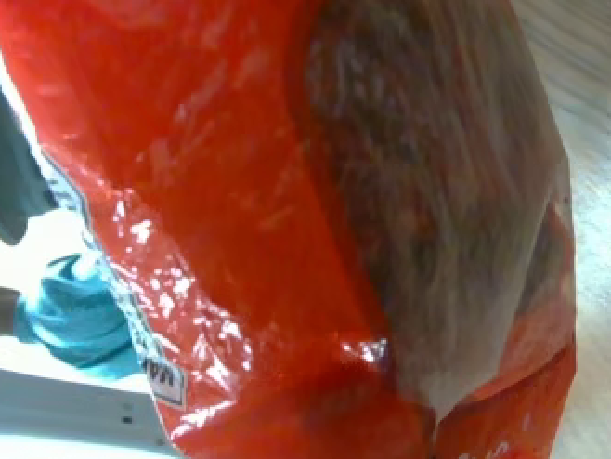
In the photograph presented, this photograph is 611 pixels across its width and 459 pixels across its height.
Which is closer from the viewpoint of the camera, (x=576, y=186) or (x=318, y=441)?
(x=318, y=441)

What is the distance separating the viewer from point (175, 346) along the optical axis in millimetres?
74

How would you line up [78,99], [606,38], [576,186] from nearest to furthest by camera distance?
[78,99]
[606,38]
[576,186]

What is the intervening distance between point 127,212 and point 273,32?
0.026 meters

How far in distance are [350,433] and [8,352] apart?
37.3 cm

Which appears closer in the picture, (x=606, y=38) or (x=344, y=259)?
(x=344, y=259)

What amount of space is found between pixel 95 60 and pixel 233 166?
0.71 inches

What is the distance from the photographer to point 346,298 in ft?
0.240

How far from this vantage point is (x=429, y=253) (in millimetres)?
82

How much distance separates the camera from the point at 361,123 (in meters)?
0.077

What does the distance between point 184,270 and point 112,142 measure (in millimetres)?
16

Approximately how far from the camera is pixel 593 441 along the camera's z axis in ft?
0.745

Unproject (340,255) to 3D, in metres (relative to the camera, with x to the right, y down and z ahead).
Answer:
(0.005, 0.003, 0.073)

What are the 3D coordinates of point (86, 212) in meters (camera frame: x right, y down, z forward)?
(-0.025, -0.002, 0.071)

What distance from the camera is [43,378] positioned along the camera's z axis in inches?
15.08

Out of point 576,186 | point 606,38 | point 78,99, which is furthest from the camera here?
point 576,186

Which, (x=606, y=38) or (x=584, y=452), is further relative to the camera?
(x=584, y=452)

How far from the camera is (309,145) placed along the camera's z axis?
0.237 feet

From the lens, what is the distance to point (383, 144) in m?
0.079

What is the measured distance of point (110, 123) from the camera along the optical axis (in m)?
0.068

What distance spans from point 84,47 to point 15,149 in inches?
15.23

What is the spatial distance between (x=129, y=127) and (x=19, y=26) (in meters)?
0.014

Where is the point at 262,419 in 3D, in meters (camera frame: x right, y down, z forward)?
(-0.005, 0.023, 0.072)
